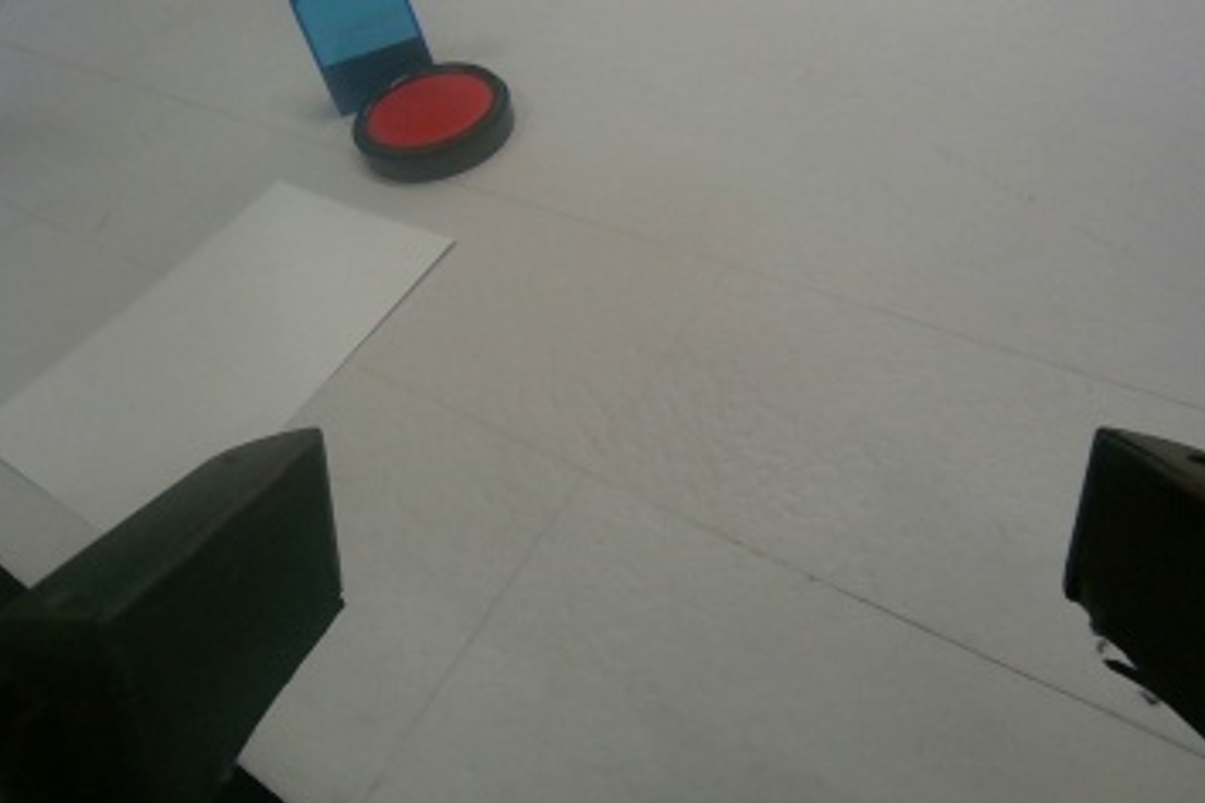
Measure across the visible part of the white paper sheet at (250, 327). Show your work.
Real size ~ 14.8 cm
Edge pixels: (47, 491), (387, 218)
Apparent size = sqrt((387 - 47)**2 + (491 - 218)**2) = 436 px
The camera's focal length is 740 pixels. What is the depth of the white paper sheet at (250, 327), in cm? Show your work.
Depth = focal length * real size / apparent size = 740 * 14.8 / 436 = 25.1 cm
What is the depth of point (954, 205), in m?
0.257
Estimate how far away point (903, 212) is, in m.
0.258
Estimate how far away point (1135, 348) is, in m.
0.213
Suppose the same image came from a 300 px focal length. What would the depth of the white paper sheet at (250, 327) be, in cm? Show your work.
Depth = focal length * real size / apparent size = 300 * 14.8 / 436 = 10.2 cm
